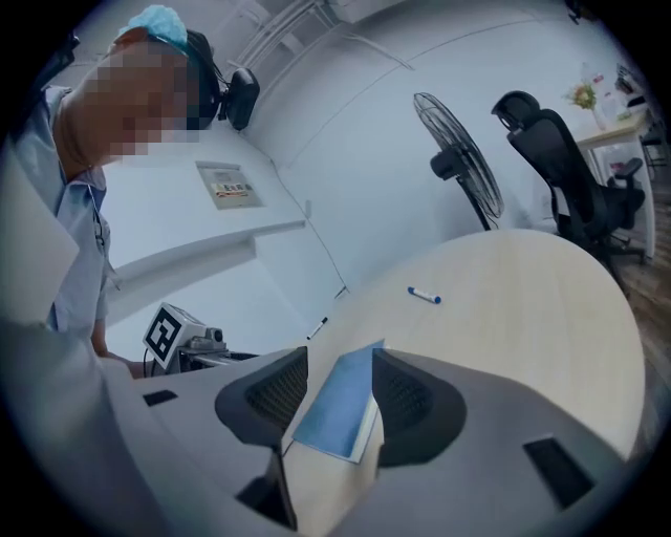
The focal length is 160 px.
please estimate depth for pixel x=233, y=297
[a] 0.87 meters
[b] 1.53 meters
a
How far is pixel x=390, y=324 from where the picture was taken?
[a] 0.25 meters
[b] 0.39 meters
b
checking depth order, pixel x=346, y=259 or pixel x=459, y=251 nearer the camera?
[a] pixel x=459, y=251
[b] pixel x=346, y=259
a
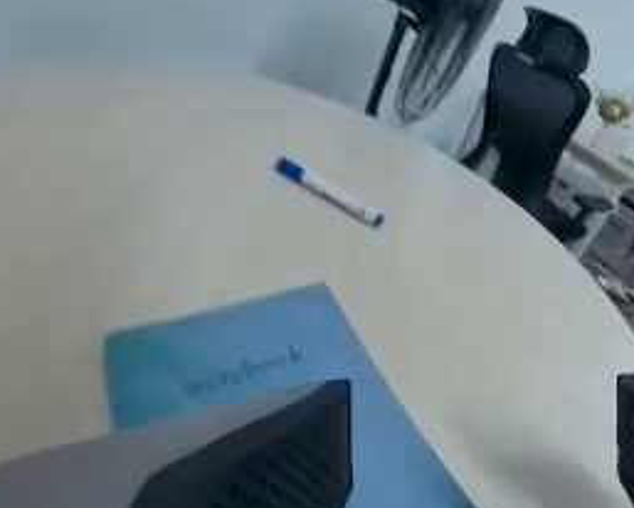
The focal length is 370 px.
please estimate depth for pixel x=250, y=193
[a] 0.60 meters
[b] 0.29 meters
[c] 0.20 meters
[d] 0.42 meters
d
How far is pixel x=546, y=67 from where the picture was taken?
[a] 0.95 meters
[b] 1.92 meters
a
checking depth order, pixel x=257, y=250 or pixel x=502, y=472 nearer the camera?
[a] pixel x=502, y=472
[b] pixel x=257, y=250
a
